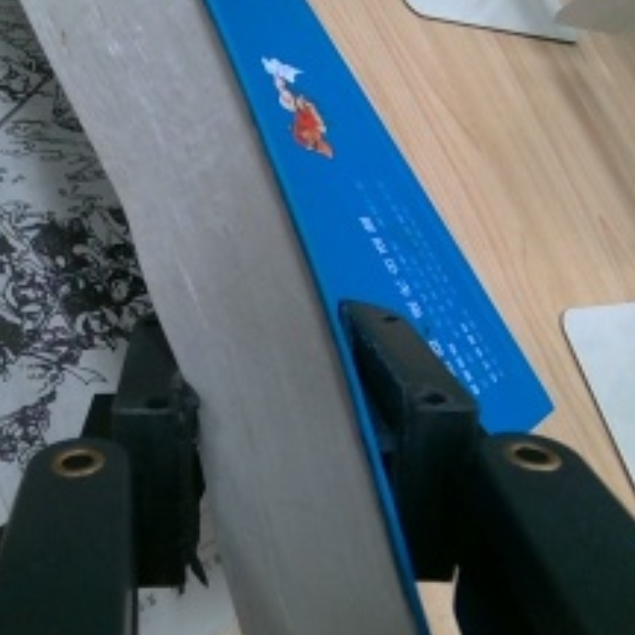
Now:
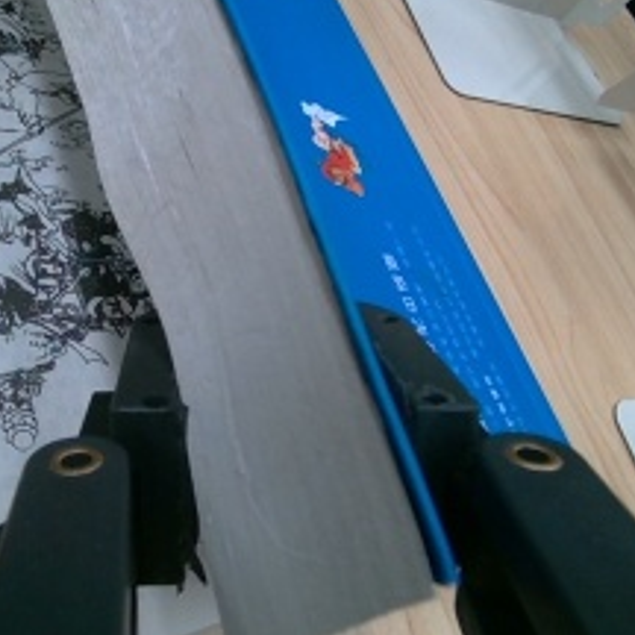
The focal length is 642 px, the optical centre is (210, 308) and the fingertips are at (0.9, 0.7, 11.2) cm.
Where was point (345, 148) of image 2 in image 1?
[308, 106]
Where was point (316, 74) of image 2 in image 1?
[273, 31]
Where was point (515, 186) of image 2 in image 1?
[473, 107]
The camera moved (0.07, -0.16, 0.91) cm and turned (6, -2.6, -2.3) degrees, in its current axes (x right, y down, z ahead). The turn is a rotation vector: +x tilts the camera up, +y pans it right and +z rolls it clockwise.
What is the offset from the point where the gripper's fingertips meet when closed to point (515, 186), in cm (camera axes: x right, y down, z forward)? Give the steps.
In image 1: (473, 107)
Lens distortion: small
Corrected for the turn = (473, 107) rotated by (-6, 2.6, 2.3) degrees = (507, 187)
Disparity in x = 507 - 515 = -8 px, too small to triangulate
Estimated depth ≈ 28.3 cm
Right of the camera ≈ 13.6 cm
Down from the camera ≈ -5.4 cm
Offset = (right, down, depth) - fingertips = (13.6, -5.4, 28.3) - (0.9, 0.7, 11.2) = (12.7, -6.1, 17.1) cm
If I closed now, would that point be between the fingertips? no
